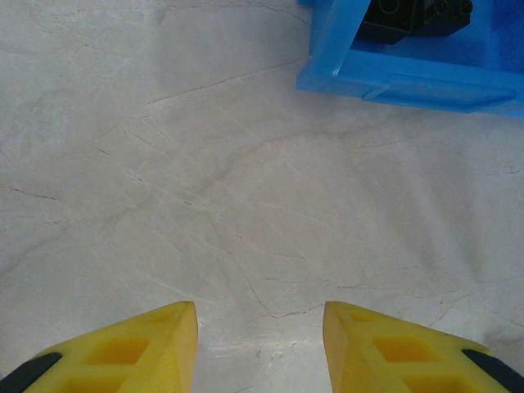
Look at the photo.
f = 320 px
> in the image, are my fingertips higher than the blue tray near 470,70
No.
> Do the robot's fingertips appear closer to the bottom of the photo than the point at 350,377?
No.
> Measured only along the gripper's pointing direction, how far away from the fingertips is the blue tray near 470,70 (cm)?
10.9 cm from the fingertips.
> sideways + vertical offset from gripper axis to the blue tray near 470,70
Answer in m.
Shift 0.110 m right and 0.059 m up.
